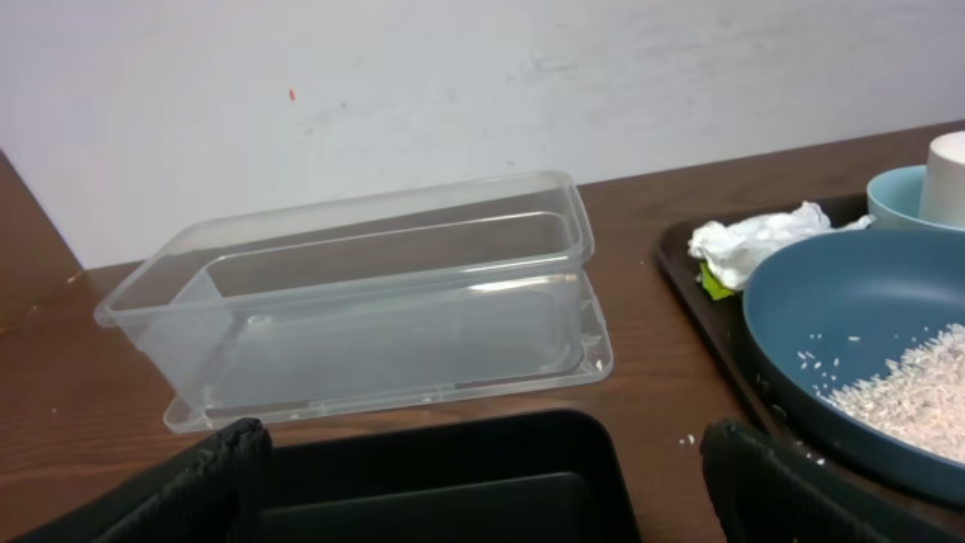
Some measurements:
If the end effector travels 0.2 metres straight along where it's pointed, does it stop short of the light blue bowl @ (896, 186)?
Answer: Yes
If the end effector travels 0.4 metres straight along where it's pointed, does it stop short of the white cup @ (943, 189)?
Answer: No
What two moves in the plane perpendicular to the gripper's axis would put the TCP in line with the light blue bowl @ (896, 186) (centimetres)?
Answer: Right by 32.4 centimetres / down by 3.5 centimetres
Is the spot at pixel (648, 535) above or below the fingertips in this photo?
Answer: Below
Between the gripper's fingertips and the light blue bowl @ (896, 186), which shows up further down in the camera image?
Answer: The gripper's fingertips
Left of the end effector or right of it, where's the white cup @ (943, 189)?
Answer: Right
